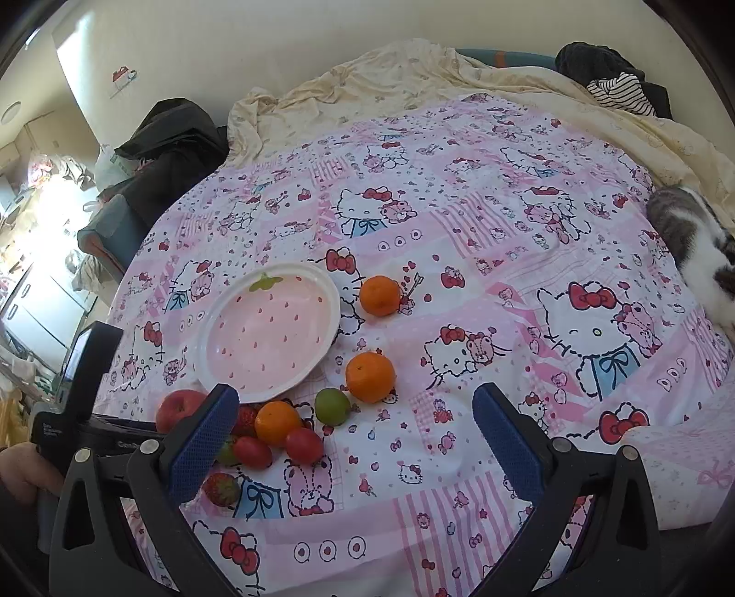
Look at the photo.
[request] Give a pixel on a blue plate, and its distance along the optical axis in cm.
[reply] not visible
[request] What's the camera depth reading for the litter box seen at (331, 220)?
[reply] can't see any litter box
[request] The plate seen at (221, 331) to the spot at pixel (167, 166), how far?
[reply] approx. 87.1 centimetres
